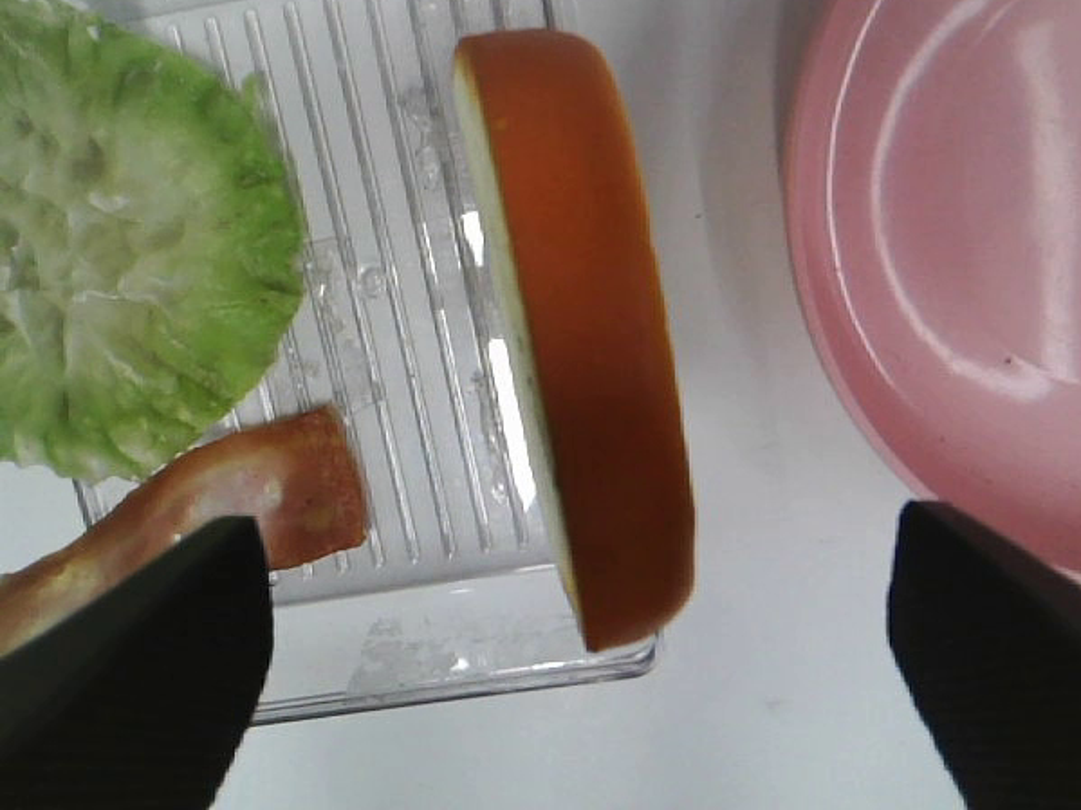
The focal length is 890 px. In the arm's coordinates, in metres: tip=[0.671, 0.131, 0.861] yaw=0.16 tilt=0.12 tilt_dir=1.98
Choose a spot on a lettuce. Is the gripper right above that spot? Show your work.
Lettuce: at (127, 269)
Spot straight below the gripper: (573, 569)
Gap right in the image ≈ -0.116 m
Gap up in the image ≈ 0.019 m
Image right, in the arm's axes = (cos(yaw), sin(yaw)) = (cos(0.16), sin(0.16)) = (0.987, 0.159)
Image up, in the arm's axes = (-sin(yaw), cos(yaw)) = (-0.159, 0.987)
Move = gap right × image right + gap up × image up = -0.116 × (0.987, 0.159) + 0.019 × (-0.159, 0.987) = (-0.118, 0.000) m
New position = tip + move = (0.671, 0.131) + (-0.118, 0.000) = (0.553, 0.131) m
Distance to move = √((-0.118)² + 0.000²) = 0.118 m
Lined up (within 0.02 m)? 0.118 ≥ 0.02, so no
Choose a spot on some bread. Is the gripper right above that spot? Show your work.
Bread: at (587, 323)
Spot straight below the gripper: (573, 569)
Gap right in the image ≈ 0.001 m
Gap up in the image ≈ 0.035 m
Image right, in the arm's axes = (cos(yaw), sin(yaw)) = (cos(0.16), sin(0.16)) = (0.987, 0.159)
Image up, in the arm's axes = (-sin(yaw), cos(yaw)) = (-0.159, 0.987)
Move = gap right × image right + gap up × image up = 0.001 × (0.987, 0.159) + 0.035 × (-0.159, 0.987) = (-0.005, 0.035) m
New position = tip + move = (0.671, 0.131) + (-0.005, 0.035) = (0.666, 0.166) m
Distance to move = √((-0.005)² + 0.035²) = 0.035 m
Lined up (within 0.02 m)? 0.035 ≥ 0.02, so no
